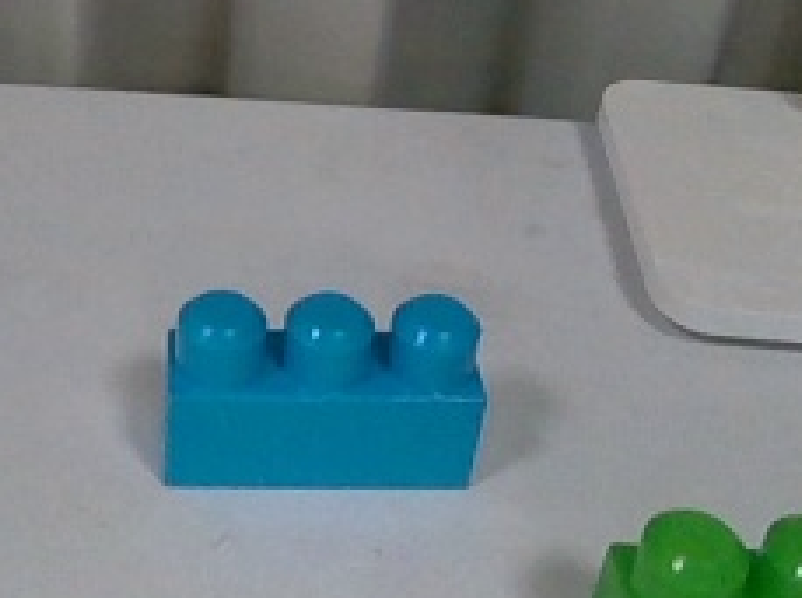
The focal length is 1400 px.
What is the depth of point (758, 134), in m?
0.625
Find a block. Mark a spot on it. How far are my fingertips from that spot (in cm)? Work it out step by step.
Where the fingertips would meet: pixel (375, 442), depth ≈ 10.2 cm
Block: pixel (320, 403), depth ≈ 42.0 cm
Ahead = object depth − fingertip depth = 42.0 − 10.2 = 31.8 cm
Right of the fingertips ≈ 1.6 cm
Down from the fingertips ≈ 4.6 cm
Distance = √(ahead² + right² + down²) = √(31.8² + 1.6² + 4.6²) = 32.2 cm
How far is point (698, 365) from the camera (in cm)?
51.2
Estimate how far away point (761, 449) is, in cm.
47.4
